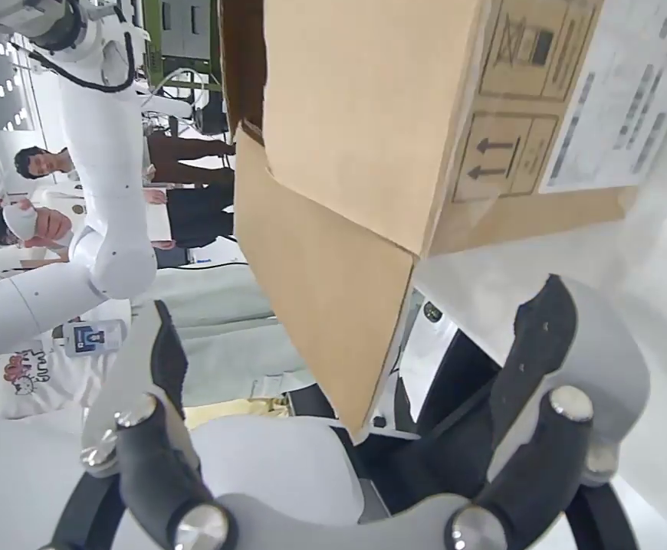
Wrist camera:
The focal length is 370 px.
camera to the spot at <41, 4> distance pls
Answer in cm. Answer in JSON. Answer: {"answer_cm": 31.9}
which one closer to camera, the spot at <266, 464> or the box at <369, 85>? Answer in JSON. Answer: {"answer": "box at <369, 85>"}
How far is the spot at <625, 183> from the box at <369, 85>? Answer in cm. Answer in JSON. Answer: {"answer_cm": 16.0}
